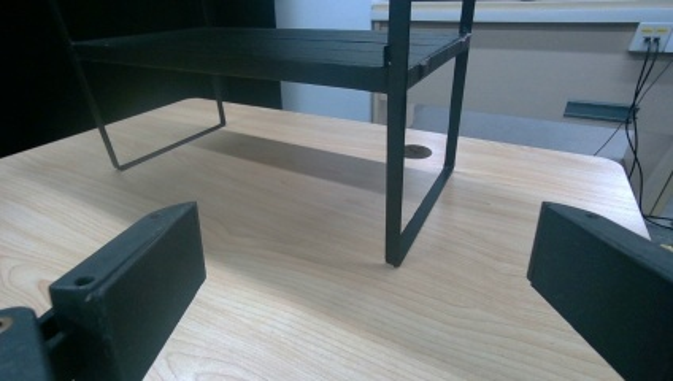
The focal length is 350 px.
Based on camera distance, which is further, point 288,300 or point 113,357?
point 288,300

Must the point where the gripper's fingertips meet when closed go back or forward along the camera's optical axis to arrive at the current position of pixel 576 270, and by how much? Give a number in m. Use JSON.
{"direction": "back", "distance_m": 0.034}

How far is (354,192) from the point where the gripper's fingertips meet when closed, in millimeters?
333

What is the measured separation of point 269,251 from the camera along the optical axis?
35.1cm

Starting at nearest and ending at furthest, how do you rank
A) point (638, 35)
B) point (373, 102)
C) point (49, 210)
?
point (49, 210), point (638, 35), point (373, 102)

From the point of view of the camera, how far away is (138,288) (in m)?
0.066

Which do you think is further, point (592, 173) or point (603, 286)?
point (592, 173)

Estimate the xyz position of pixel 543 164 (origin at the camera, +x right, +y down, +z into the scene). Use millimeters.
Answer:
(301, -38, 498)

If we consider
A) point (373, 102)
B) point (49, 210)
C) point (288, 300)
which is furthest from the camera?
point (373, 102)

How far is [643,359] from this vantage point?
0.066 m

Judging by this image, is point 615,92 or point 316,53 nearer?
point 316,53

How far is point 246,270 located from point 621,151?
171.8 centimetres

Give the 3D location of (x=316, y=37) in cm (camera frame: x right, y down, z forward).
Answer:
(-2.3, -18.6, 41.9)

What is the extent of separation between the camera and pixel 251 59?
12.04 inches

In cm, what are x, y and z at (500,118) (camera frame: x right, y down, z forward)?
(78.6, -34.4, 163.9)

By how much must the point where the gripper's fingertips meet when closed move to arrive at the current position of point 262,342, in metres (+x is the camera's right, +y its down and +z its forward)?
(-0.064, 0.108, 0.146)

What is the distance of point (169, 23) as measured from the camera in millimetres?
1210

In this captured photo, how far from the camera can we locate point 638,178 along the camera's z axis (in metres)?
1.441

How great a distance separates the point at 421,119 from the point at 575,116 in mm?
735

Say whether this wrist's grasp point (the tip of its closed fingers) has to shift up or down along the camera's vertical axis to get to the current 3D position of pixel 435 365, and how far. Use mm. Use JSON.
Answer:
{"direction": "down", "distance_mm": 114}

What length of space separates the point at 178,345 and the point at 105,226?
0.720 ft

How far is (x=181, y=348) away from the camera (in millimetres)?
256

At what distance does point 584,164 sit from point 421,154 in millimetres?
230

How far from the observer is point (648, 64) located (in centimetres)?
125.4

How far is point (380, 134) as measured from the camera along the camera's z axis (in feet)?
2.058

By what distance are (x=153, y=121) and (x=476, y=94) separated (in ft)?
4.498
